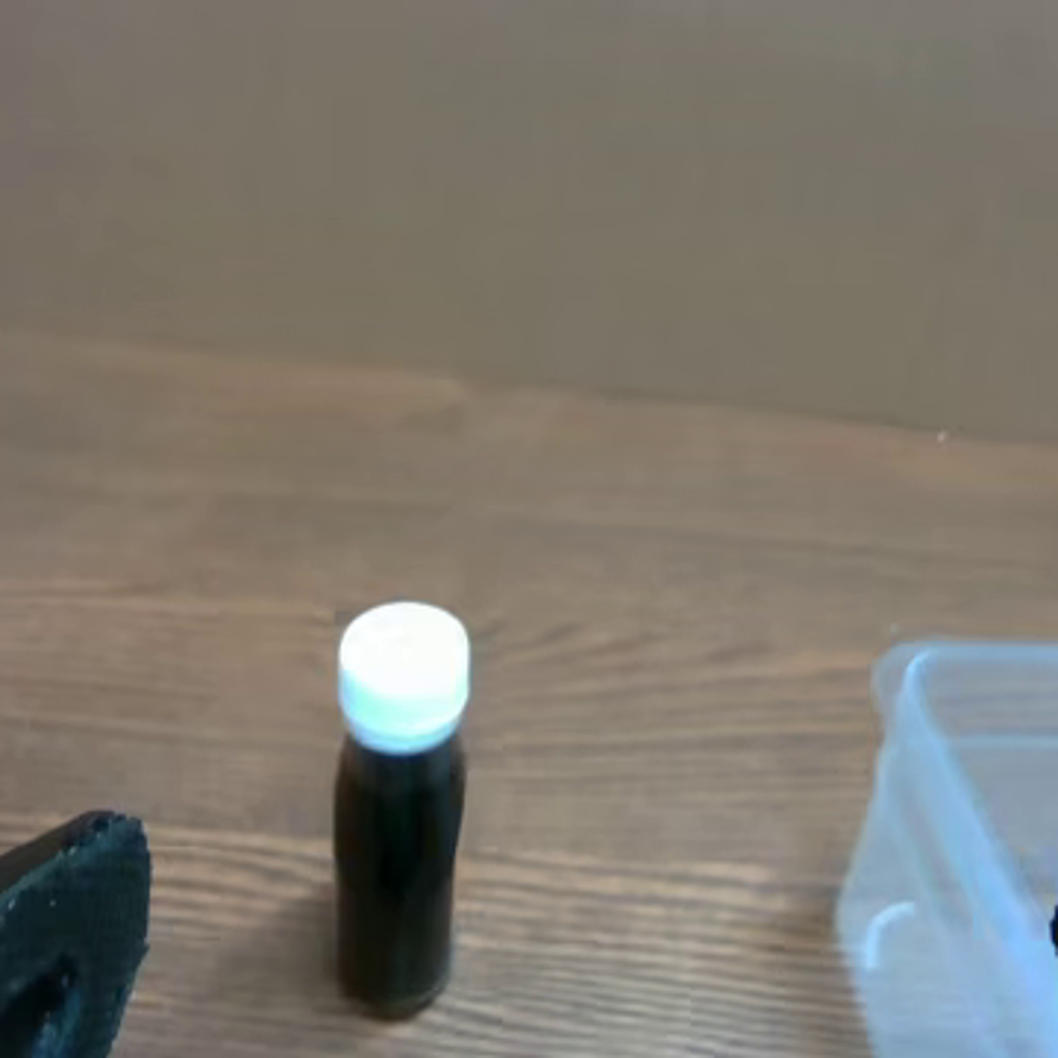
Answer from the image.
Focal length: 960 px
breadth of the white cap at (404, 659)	2.9 centimetres.
